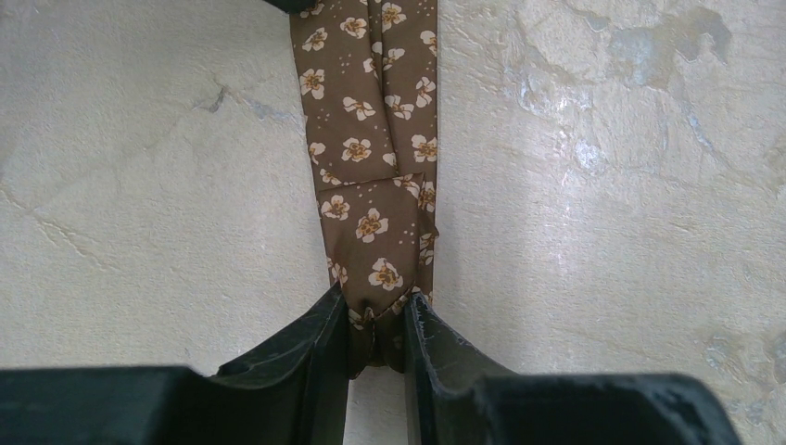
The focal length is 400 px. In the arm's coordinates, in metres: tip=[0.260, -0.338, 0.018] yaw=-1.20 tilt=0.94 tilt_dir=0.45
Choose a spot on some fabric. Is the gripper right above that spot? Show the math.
Fabric: pixel (364, 41)
Going straight down, the gripper lands at: (378, 290)
Error right in the image ~ -0.006 m
Error up in the image ~ 0.094 m
Image right, in the arm's axes = (cos(yaw), sin(yaw)) = (cos(-1.20), sin(-1.20)) = (0.362, -0.932)
Image up, in the arm's axes = (-sin(yaw), cos(yaw)) = (0.932, 0.362)
Move = error right * image right + error up * image up = -0.006 * (0.362, -0.932) + 0.094 * (0.932, 0.362) = (0.085, 0.040) m
New position = tip + move = (0.260, -0.338) + (0.085, 0.040) = (0.345, -0.298) m
Distance to move = sqrt(0.085**2 + 0.040**2) = 0.094 m
Lined up (within 0.02 m)? 0.094 >= 0.02, so no
